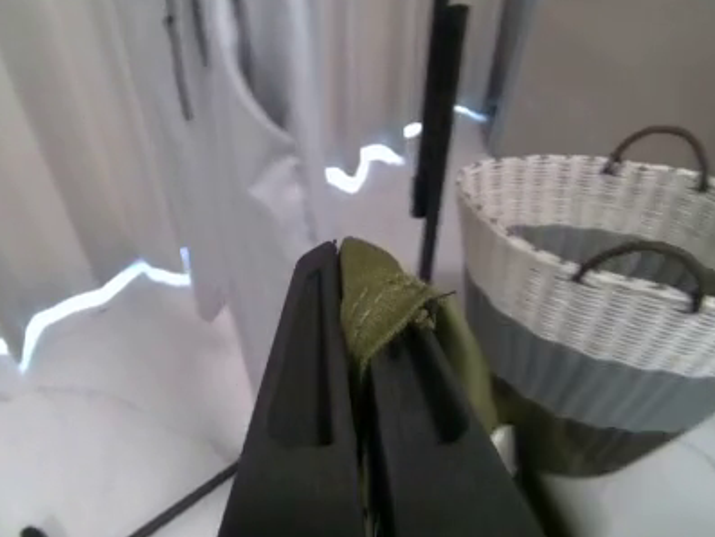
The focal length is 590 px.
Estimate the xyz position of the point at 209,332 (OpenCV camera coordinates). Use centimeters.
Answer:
(-33.1, 14.3, 128.7)

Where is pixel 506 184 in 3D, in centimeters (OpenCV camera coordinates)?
(25.1, -14.3, 103.9)

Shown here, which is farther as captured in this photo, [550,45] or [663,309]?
[550,45]

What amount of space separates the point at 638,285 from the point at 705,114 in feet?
2.90

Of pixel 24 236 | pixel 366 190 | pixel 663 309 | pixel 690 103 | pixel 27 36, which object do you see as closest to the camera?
pixel 663 309

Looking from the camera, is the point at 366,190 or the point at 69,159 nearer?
the point at 69,159

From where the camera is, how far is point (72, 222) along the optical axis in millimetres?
1207

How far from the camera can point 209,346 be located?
125.8 cm

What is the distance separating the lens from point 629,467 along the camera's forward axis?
3.600ft

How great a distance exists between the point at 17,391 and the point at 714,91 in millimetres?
1652

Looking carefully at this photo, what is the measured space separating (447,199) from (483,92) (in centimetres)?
48.9

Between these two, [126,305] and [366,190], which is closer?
[126,305]

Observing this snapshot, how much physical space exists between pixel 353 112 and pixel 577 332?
1001 millimetres

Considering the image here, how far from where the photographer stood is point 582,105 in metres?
1.60

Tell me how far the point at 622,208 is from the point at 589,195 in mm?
57

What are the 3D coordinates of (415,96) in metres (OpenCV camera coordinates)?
(0.167, -0.510, 1.783)

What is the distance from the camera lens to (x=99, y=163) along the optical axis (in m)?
1.20

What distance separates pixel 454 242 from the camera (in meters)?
1.53

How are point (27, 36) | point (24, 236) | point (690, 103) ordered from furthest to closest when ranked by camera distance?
point (690, 103)
point (24, 236)
point (27, 36)

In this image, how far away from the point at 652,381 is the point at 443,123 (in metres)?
0.47

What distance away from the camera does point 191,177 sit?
0.58 meters

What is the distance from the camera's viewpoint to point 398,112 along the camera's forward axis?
1.74 meters

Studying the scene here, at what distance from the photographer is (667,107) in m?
1.48
